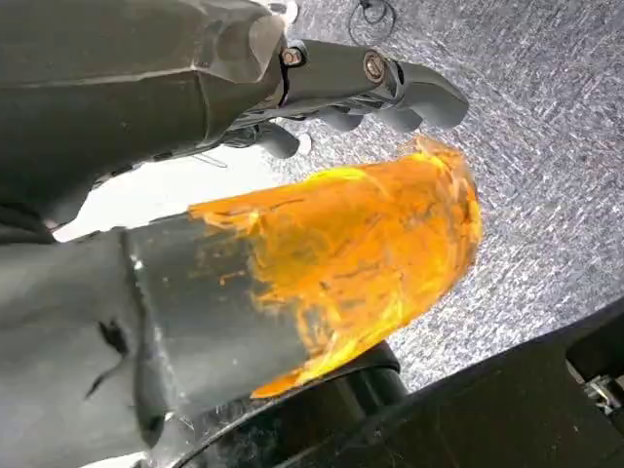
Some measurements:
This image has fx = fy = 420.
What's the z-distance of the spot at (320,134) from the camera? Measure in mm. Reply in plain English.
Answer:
The camera is 869 millimetres from the spot at (320,134).
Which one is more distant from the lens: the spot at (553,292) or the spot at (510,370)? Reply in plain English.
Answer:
The farther one is the spot at (553,292).
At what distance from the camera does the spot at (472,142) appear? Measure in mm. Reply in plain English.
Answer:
619 millimetres or so.
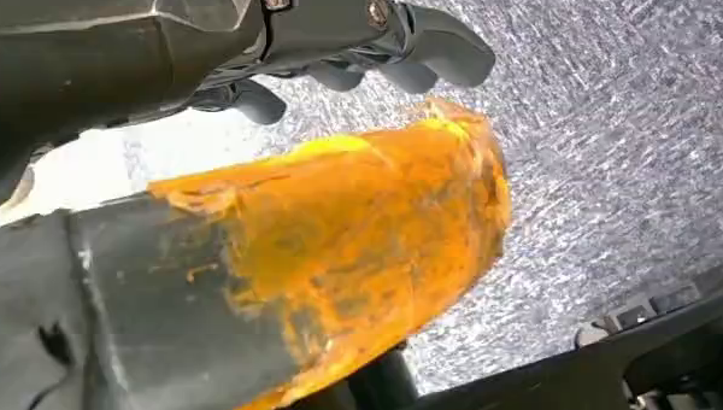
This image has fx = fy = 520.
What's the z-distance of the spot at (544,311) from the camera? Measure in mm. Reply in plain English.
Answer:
The camera is 596 millimetres from the spot at (544,311).
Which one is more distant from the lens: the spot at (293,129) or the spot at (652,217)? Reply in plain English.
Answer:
The farther one is the spot at (293,129).
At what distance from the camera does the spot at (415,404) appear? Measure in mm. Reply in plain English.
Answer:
137 millimetres or so.
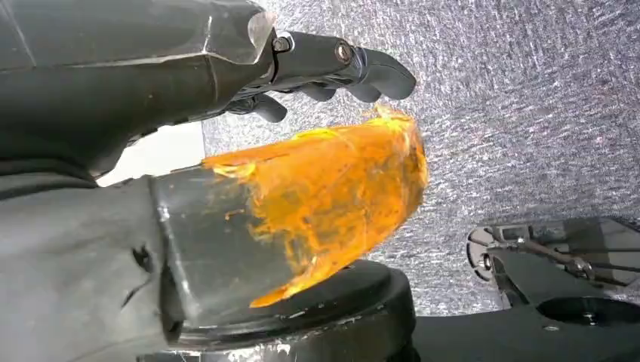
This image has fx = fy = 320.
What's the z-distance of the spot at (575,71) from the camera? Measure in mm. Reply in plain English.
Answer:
The camera is 434 millimetres from the spot at (575,71).
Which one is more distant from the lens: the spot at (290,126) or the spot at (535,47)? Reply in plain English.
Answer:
The farther one is the spot at (290,126).
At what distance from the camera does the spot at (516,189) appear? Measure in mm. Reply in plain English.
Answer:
495 millimetres or so.
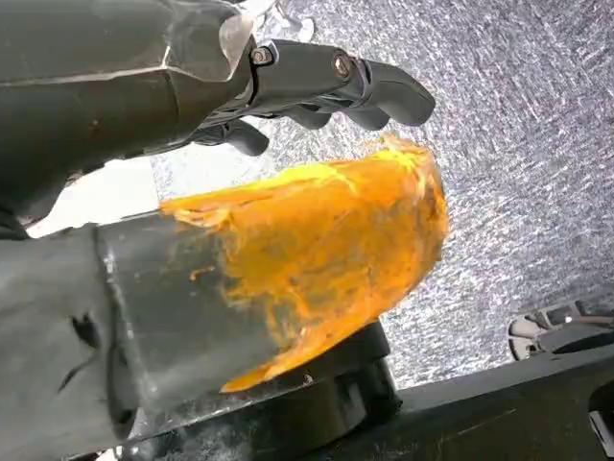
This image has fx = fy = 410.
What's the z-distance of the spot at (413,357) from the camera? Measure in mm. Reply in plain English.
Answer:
The camera is 663 millimetres from the spot at (413,357).
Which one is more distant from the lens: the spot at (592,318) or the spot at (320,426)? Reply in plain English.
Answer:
The farther one is the spot at (592,318).
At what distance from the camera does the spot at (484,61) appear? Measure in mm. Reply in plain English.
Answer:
562 millimetres or so.
